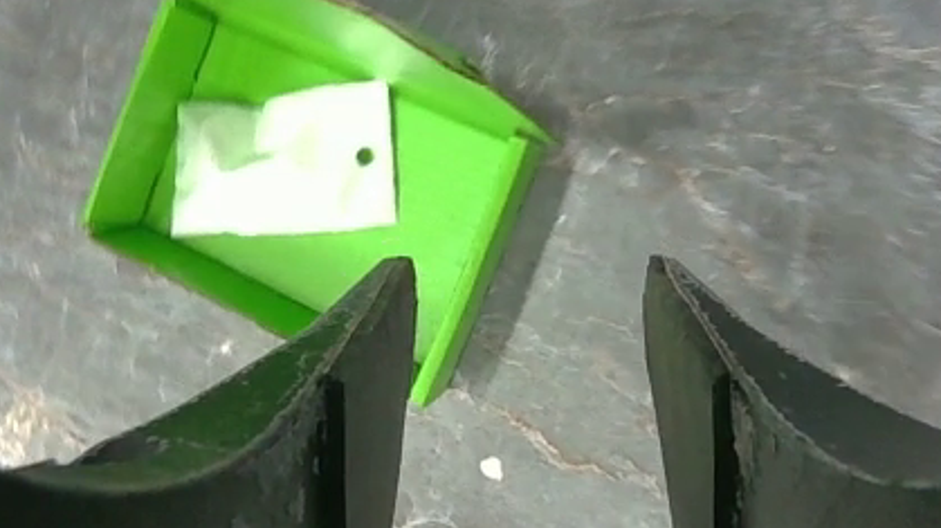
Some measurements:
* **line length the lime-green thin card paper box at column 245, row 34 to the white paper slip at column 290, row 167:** 0.049 m
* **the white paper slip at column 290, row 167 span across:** 0.044 m
